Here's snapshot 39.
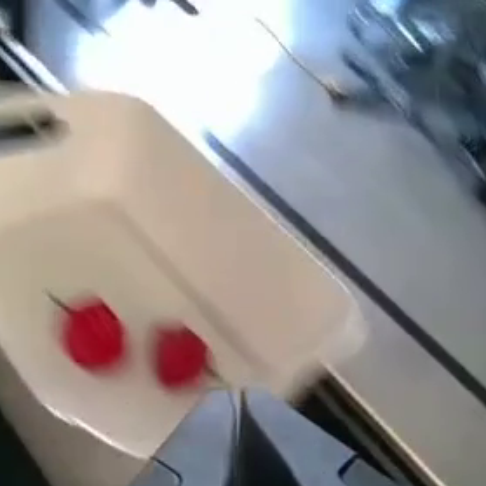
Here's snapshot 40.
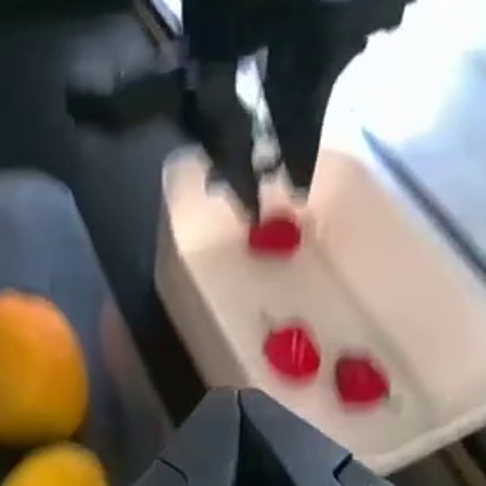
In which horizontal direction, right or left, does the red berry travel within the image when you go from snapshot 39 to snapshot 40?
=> Right
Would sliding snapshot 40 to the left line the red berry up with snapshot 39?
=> Yes
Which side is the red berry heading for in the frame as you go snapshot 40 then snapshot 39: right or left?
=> Left
